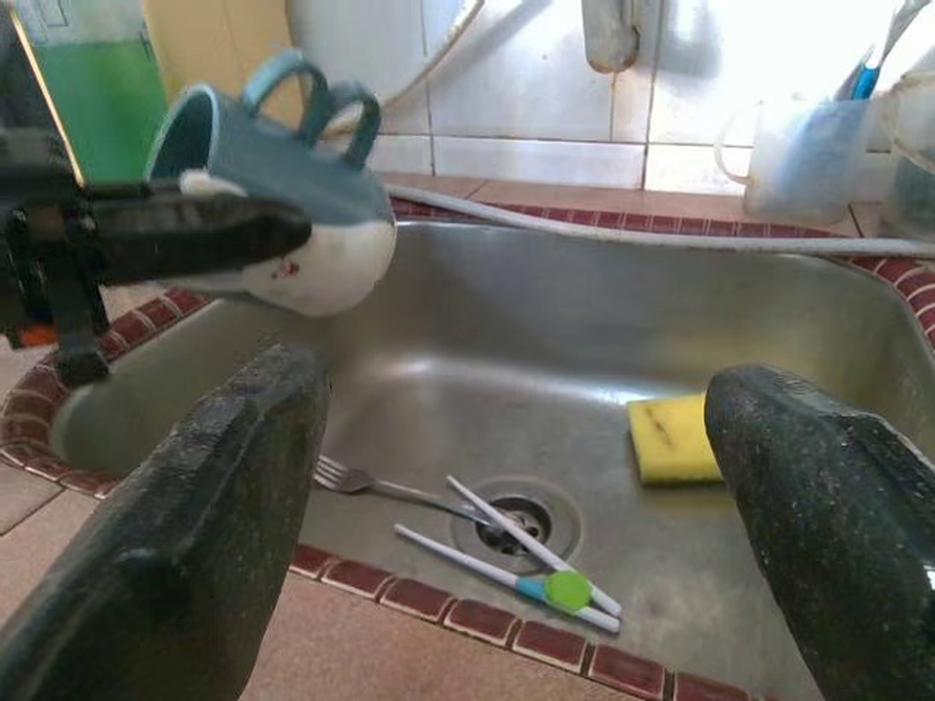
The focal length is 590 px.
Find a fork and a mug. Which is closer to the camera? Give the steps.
Fork: at (339, 478), depth ≈ 44.1 cm
Mug: at (215, 135), depth ≈ 21.2 cm
Comparison: 21.2 < 44.1
Closer: mug
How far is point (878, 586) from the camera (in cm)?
6.1
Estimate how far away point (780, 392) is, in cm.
8.3
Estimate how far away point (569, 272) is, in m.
0.449
